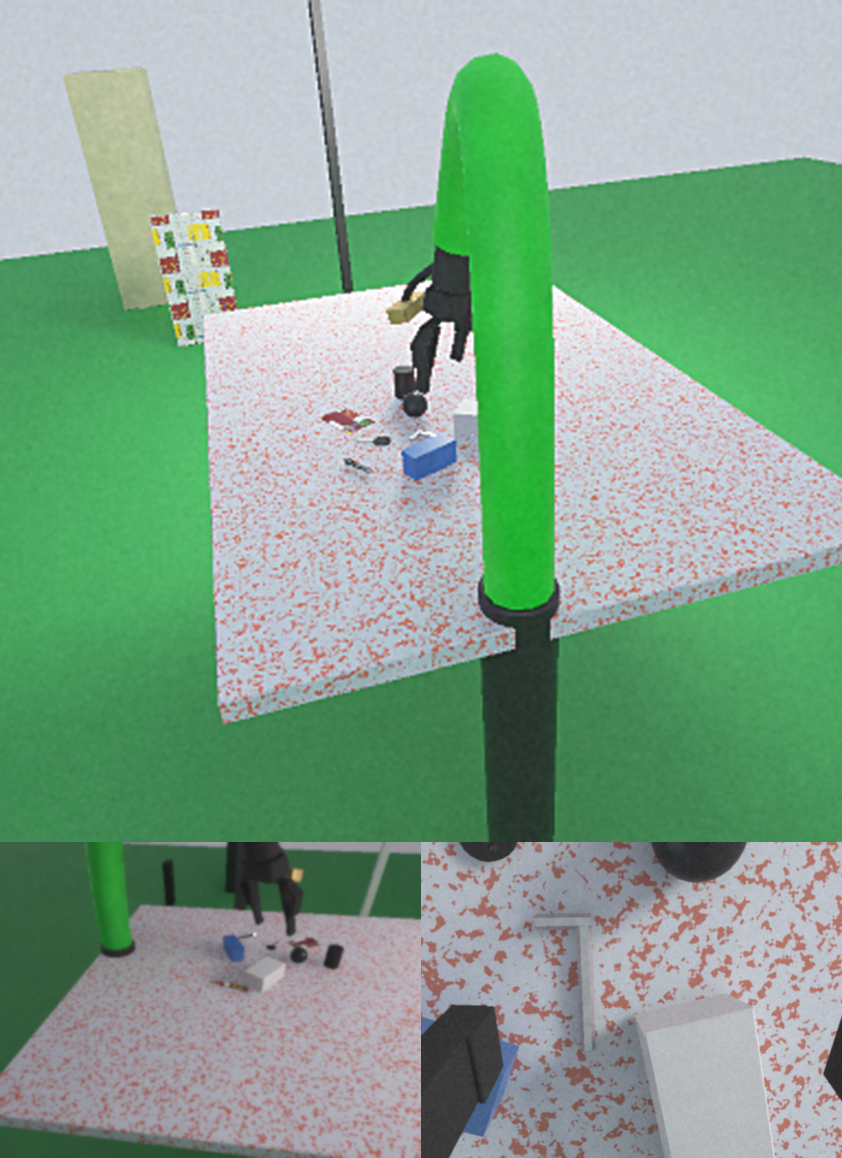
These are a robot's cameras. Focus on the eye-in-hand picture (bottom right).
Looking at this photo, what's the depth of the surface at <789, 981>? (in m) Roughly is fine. 0.21 m.
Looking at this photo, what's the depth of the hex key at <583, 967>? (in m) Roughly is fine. 0.19 m.
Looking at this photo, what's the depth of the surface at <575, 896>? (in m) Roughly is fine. 0.19 m.
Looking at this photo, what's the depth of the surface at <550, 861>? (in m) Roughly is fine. 0.18 m.
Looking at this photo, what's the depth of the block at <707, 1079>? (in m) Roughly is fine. 0.17 m.
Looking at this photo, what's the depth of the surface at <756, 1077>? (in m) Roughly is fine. 0.18 m.
